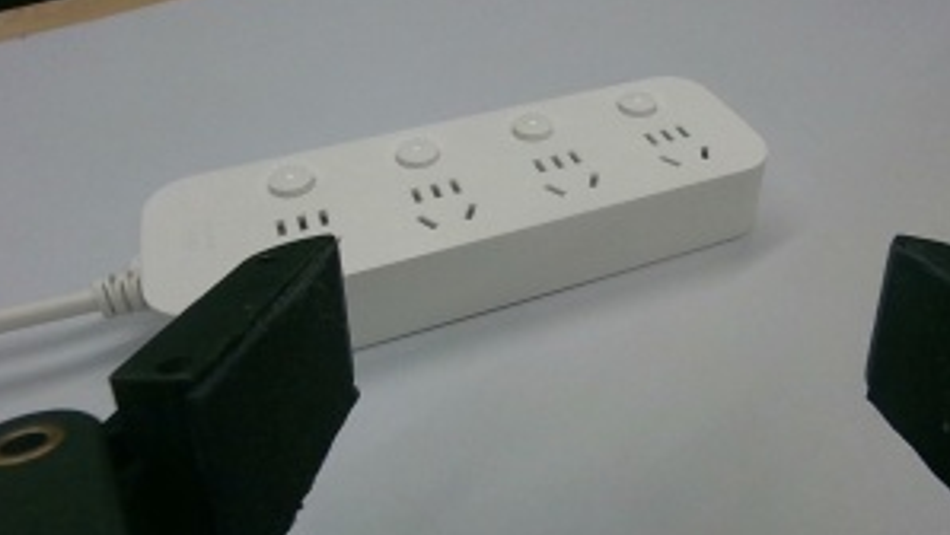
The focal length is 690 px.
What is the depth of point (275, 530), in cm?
8.2
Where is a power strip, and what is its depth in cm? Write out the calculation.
Location: (489, 208)
Edges: (146, 288), (763, 158)
Size in pixels = √((763 - 146)² + (288 - 158)²) = 631 px
Real size ≈ 19.7 cm
Distance = focal length × real size / size in pixels = 690 × 19.7 / 631 = 21.5 cm
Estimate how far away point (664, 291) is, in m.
0.24
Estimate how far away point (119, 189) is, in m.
0.28
